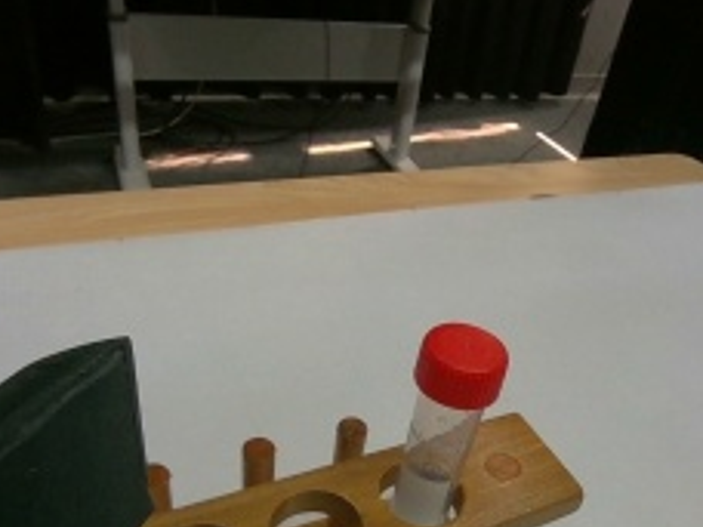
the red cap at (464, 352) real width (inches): 0.7
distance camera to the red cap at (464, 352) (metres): 0.155
